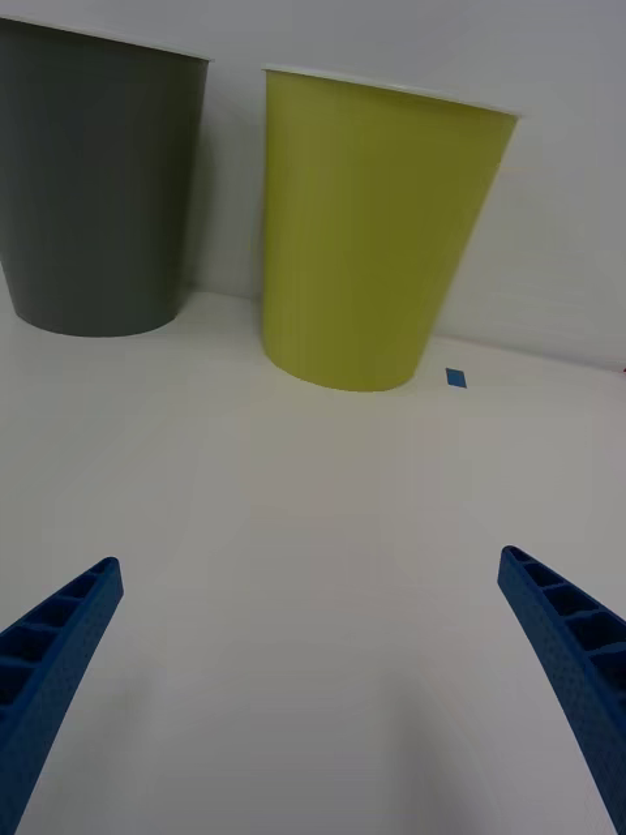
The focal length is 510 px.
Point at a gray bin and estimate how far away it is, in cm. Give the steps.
Location: (98, 184)
Endpoints: (72, 334), (104, 40)
Size in pixels = sqrt((104 - 72)^2 + (334 - 40)^2) = 296 px
Actual size: about 22.9 cm
Depth = focal length * actual size / size in pixels = 510 * 22.9 / 296 = 39.5 cm
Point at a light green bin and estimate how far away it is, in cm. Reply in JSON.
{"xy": [371, 228], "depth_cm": 37.5}
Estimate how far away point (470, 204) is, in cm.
38.6
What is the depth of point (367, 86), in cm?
32.2
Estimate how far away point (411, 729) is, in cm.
21.6
